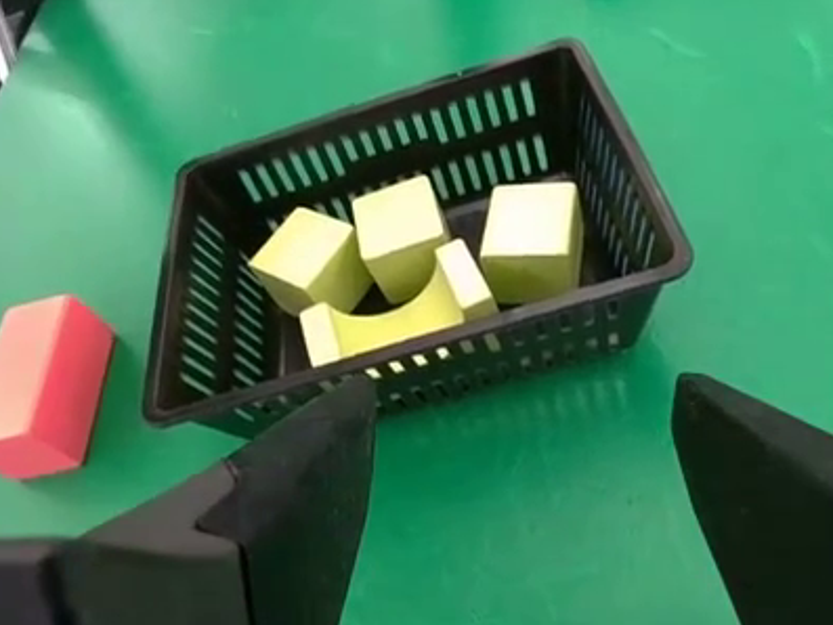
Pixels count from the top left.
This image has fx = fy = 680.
How much jaw opening does the pale yellow bar block at x=397, y=214 require?
Somewhere near 0.029 meters.
Can you estimate how wide the pale yellow cube at x=309, y=267 actually is?
0.037 meters wide.
